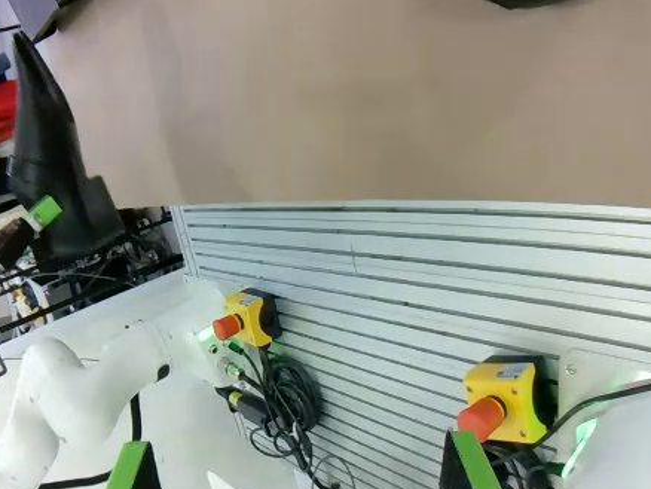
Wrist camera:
What distance is point (x=286, y=402) from the camera at?
[1] 57.0 centimetres [2] 93.7 centimetres

2

What distance is point (x=632, y=60) from the camera at?
[1] 14.8 centimetres [2] 26.0 centimetres [3] 8.5 centimetres

2

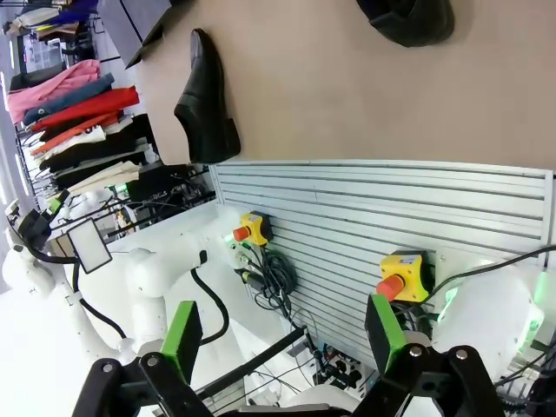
What distance is point (x=109, y=182) from the camera at?
[1] 372.5 centimetres [2] 747.1 centimetres [3] 185.7 centimetres

3

What distance is point (x=262, y=183) from the camera at?
[1] 249.8 centimetres [2] 50.9 centimetres [3] 86.5 centimetres [4] 147.0 centimetres

3

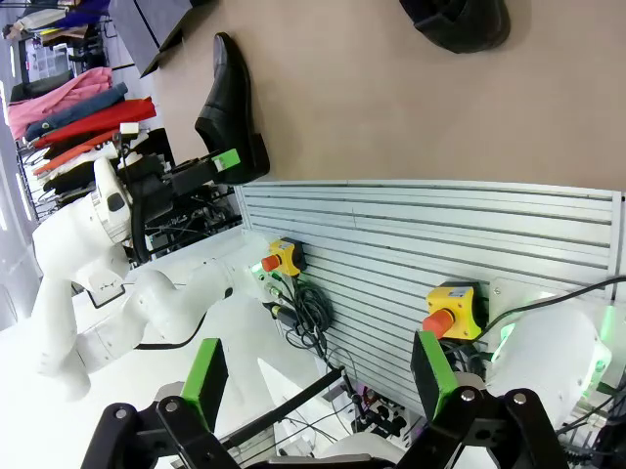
What distance is point (x=338, y=51) from the camera at?
[1] 39.0 centimetres [2] 21.2 centimetres [3] 11.5 centimetres

1

What distance is point (x=557, y=335) from the camera at?
[1] 72.1 centimetres [2] 36.6 centimetres [3] 18.6 centimetres [4] 142.1 centimetres

2

